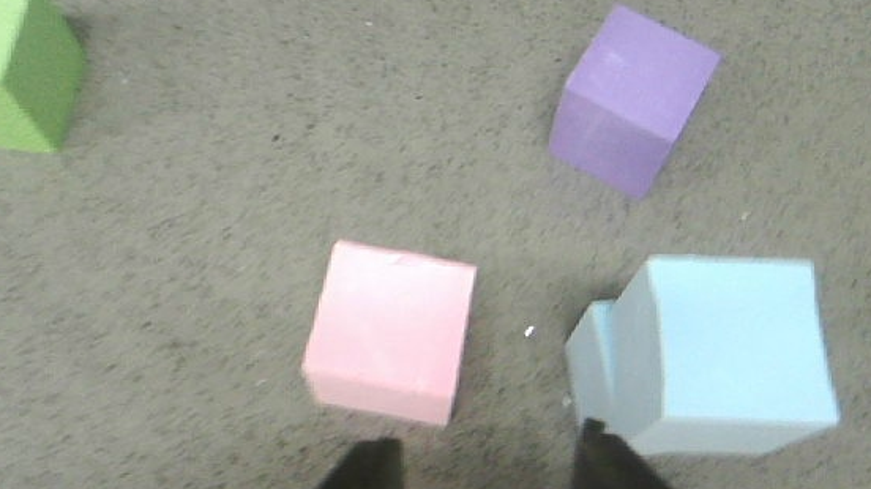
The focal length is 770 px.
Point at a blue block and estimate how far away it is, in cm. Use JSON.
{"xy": [712, 349], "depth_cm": 26.0}
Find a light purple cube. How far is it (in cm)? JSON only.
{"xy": [638, 81], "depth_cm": 37.5}
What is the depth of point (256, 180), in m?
0.405
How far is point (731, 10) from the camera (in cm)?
47.4
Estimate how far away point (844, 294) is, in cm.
41.2
